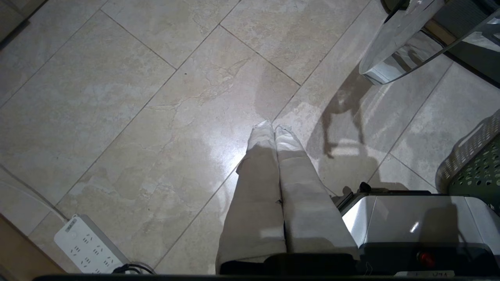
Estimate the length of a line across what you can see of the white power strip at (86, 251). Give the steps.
True size ≈ 11.4 cm
Edge pixels: (74, 263), (105, 235)
Size in the image = √((105 − 74)² + (263 − 235)²) = 42 px
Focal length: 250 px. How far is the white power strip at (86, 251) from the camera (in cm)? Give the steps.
Distance = focal length × true size ÷ size in the image = 250 × 11.4 ÷ 42 = 67.9 cm
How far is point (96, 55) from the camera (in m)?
0.830
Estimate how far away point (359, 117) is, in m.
0.785
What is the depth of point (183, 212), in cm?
76.0
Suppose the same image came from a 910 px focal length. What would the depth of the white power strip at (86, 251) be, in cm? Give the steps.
Distance = focal length × true size ÷ size in the image = 910 × 11.4 ÷ 42 = 247.0 cm
